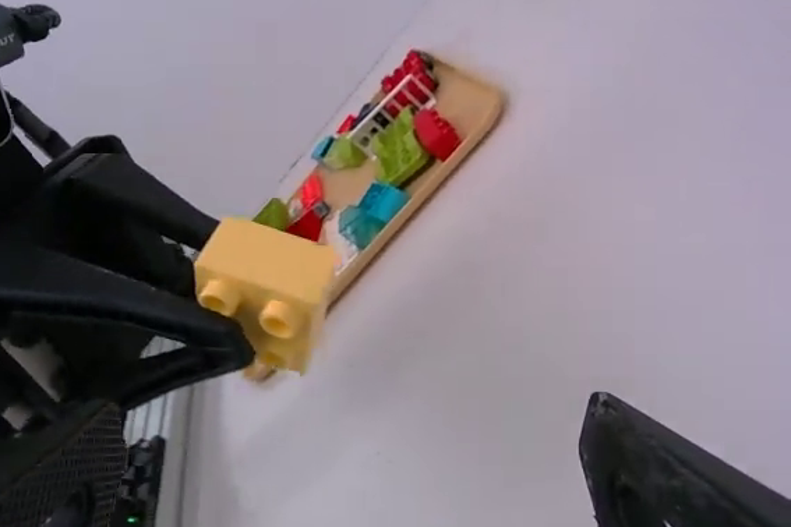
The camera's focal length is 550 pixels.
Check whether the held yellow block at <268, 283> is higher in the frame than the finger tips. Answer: Yes.
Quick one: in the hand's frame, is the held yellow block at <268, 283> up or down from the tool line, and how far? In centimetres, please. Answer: Approximately 0.3 centimeters up.
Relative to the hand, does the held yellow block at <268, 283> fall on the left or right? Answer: Left, as far as I can tell.
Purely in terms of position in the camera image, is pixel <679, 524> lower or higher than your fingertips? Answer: Pixel <679, 524> is lower in the camera image.
